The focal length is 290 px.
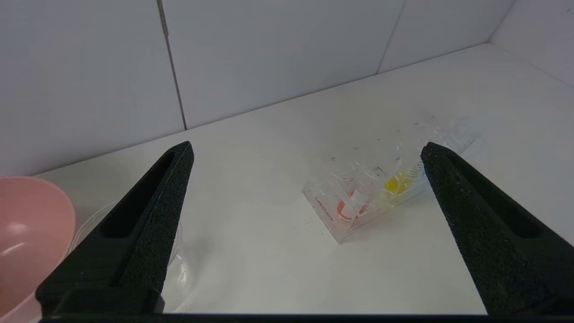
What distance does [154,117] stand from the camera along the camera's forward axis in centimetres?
40.4

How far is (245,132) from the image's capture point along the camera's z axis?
18.11 inches

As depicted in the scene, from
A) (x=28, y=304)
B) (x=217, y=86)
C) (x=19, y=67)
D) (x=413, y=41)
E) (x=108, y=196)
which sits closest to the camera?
(x=28, y=304)

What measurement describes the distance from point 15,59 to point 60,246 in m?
0.192

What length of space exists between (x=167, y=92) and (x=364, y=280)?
0.344m

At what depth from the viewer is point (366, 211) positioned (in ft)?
1.239

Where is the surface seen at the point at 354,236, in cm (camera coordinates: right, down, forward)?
(8.9, 9.8, 36.7)

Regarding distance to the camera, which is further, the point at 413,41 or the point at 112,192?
the point at 413,41

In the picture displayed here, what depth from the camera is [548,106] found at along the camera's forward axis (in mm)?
591

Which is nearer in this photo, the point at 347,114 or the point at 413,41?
the point at 347,114

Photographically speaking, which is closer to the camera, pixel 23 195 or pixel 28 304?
pixel 28 304

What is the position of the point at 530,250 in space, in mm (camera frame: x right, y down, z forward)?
(59, 22, 69)

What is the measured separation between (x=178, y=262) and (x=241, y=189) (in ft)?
0.394

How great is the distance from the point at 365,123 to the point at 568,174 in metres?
0.341

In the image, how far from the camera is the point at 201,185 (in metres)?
0.393

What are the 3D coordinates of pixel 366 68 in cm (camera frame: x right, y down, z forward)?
(16.5, -18.1, 57.7)

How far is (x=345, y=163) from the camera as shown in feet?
1.228

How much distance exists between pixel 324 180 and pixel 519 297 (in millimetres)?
286

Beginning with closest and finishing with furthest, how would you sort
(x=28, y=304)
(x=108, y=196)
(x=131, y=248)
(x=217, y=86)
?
(x=131, y=248), (x=28, y=304), (x=108, y=196), (x=217, y=86)

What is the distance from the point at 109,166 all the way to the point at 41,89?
0.408 ft

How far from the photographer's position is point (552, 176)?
467mm

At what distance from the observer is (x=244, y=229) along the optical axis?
36.0 centimetres

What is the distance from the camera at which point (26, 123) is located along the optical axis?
32.1cm
